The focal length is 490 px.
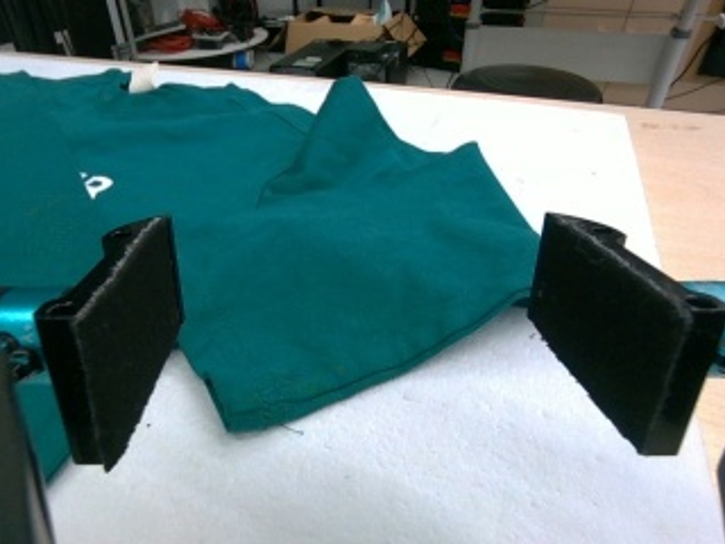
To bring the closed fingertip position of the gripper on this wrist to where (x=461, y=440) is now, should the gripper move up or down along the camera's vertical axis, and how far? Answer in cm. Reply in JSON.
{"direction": "down", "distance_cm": 4.4}

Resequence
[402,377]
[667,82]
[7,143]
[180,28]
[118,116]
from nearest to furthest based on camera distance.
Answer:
[402,377] → [7,143] → [118,116] → [667,82] → [180,28]

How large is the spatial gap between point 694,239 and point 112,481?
300mm

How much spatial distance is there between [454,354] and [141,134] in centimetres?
26.1

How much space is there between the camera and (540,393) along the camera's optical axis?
164 mm

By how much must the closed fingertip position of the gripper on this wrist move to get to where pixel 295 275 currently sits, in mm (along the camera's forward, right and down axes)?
(81, -25, -5)

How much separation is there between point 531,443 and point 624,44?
1.685 metres

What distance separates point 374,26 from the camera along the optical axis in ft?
7.390

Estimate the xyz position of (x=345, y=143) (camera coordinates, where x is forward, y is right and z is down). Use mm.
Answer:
(284, -10, -74)

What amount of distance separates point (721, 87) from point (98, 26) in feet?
8.273

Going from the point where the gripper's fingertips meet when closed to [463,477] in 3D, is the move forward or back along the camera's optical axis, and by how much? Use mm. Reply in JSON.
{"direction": "forward", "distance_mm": 27}

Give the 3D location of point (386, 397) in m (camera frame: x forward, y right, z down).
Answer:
(0.160, 0.007, 0.041)

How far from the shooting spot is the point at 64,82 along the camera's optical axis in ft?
1.352

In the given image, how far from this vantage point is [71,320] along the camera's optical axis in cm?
6.6

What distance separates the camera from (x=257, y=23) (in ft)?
9.128

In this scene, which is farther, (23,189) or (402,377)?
(23,189)

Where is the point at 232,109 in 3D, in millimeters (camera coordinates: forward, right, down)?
(363, -98, -122)

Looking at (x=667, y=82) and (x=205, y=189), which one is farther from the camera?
(x=667, y=82)

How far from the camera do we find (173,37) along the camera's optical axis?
251.0 cm

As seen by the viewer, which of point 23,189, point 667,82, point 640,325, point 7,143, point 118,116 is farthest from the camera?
point 667,82

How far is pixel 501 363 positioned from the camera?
17.4cm

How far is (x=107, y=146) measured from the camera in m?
0.308

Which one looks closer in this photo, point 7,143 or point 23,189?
point 23,189

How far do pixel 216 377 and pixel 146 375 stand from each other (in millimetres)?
70

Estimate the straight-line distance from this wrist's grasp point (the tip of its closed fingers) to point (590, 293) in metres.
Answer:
0.047

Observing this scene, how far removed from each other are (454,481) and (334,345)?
5.8cm

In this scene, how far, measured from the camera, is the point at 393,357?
17.0 cm
